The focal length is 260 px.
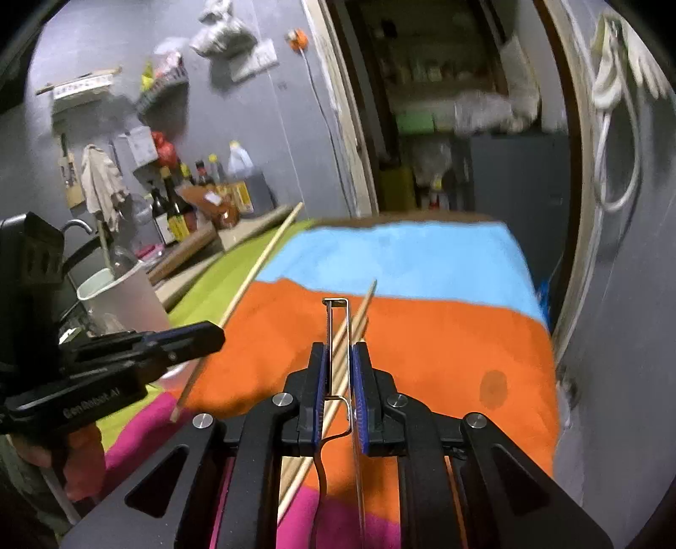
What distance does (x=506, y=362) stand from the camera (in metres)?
0.162

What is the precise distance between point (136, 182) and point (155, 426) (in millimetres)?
957

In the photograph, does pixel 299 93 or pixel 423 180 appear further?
pixel 423 180

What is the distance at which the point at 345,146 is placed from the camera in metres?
0.641

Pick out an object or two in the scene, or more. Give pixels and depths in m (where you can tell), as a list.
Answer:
- white holder (126,295): 0.174 m
- bottles (174,202): 0.702 m
- chopstick (250,276)
- loose chopsticks (359,325): 0.242 m
- cloth (444,338): 0.202 m
- metal peeler (336,338)

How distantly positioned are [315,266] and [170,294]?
300 mm

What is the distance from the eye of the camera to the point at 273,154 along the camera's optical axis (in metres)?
0.713

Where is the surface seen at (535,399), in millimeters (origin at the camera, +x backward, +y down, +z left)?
(-128, 82, -140)

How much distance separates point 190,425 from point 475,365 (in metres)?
0.188

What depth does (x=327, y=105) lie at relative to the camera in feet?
1.918

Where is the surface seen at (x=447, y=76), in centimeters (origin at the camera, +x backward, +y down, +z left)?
(-125.3, -142.6, -77.9)

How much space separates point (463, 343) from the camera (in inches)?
7.51

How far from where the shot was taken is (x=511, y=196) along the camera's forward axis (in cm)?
81.8

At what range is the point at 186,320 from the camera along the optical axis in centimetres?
32.6

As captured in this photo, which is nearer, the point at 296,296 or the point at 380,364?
the point at 380,364

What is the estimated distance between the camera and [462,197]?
1.147 m

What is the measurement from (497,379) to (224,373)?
24.0 cm

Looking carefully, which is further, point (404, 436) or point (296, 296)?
point (296, 296)
